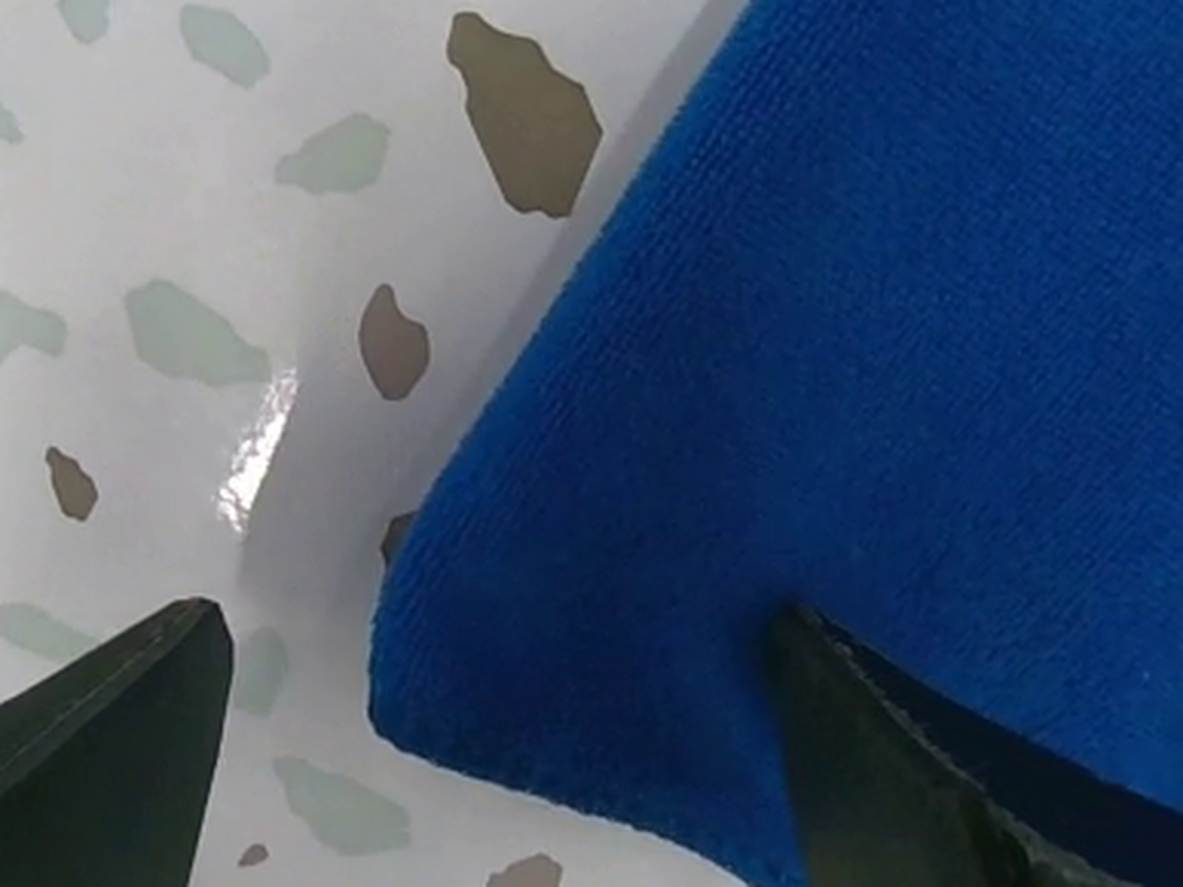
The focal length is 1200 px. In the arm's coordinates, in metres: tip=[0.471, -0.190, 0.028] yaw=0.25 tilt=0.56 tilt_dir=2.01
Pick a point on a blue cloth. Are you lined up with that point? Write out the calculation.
Blue cloth: pixel (1046, 310)
Where the gripper would land: (494, 622)
Error right in the picture ≈ 0.064 m
Error up in the picture ≈ 0.039 m
Picture right, in the arm's axes = (cos(yaw), sin(yaw)) = (cos(0.25), sin(0.25)) = (0.969, 0.247)
Picture up, in the arm's axes = (-sin(yaw), cos(yaw)) = (-0.247, 0.969)
Move = error right · picture right + error up · picture up = 0.064 · (0.969, 0.247) + 0.039 · (-0.247, 0.969) = (0.052, 0.054) m
Goal = tip + move = (0.471, -0.190) + (0.052, 0.054) = (0.523, -0.136) m
Length of the move = √(0.052² + 0.054²) = 0.075 m
Lined up (within 0.02 m)? 0.075 ≥ 0.02, so no
